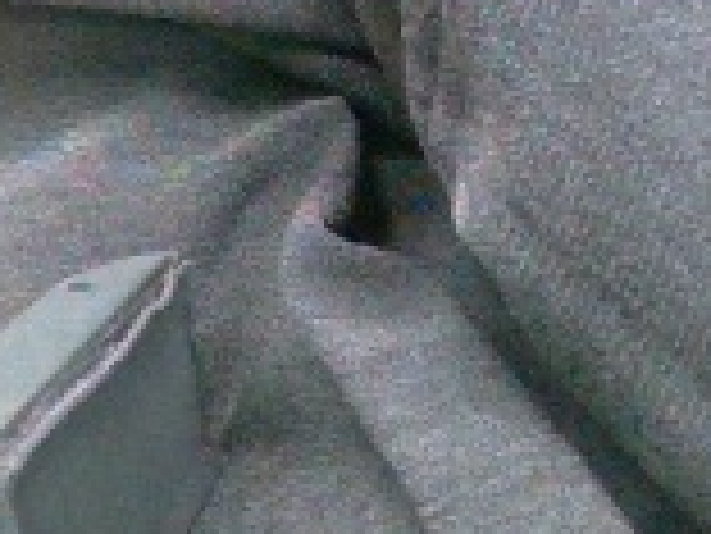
How far off is the cloth at (681, 130) from whoever took this picture in cm? A rough figure will do. Reply in plain English.
In this image, the depth of the cloth at (681, 130) is roughly 10 centimeters.

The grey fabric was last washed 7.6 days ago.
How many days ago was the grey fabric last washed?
It was last washed 7.6 days ago.

Let me check the distance from the spot at (553, 417) to the cloth at (681, 130). Answer in cm. A rough figure will do. Reply in plain English.
Going straight from the spot at (553, 417) to the cloth at (681, 130) covers 3 centimeters.

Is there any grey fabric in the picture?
Yes, there is.

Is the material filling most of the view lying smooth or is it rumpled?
It is rumpled, with deep folds.

Now determine: the spot at (239, 102) or the spot at (362, 476), which is farther from the camera? Reply in plain English.
Out of the spot at (239, 102) and the spot at (362, 476), the one further from the camera is the spot at (239, 102).

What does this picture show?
A close-up, grainy view of rumpled grey fabric with a hard-edged pale grey-green object at the lower left.

Work out whether the spot at (284, 276) or the spot at (622, 267) is the more distant one. Reply in plain English.
Out of the spot at (284, 276) and the spot at (622, 267), the one further from the camera is the spot at (284, 276).

